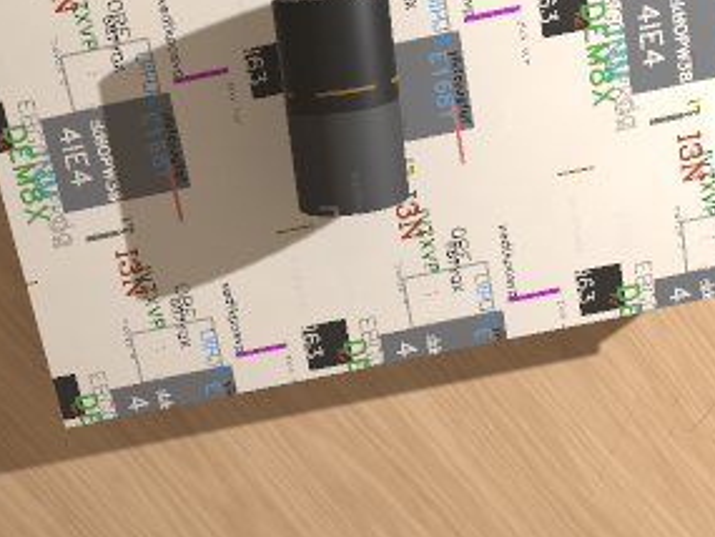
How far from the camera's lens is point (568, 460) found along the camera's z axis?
1.631 ft

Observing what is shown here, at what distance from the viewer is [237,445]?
0.49 meters

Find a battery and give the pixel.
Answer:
(342, 99)

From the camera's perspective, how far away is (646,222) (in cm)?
44.6

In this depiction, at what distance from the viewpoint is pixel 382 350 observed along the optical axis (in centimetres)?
44.9

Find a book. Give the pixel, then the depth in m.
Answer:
(500, 86), 0.431 m

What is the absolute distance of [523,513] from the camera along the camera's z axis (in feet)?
1.64
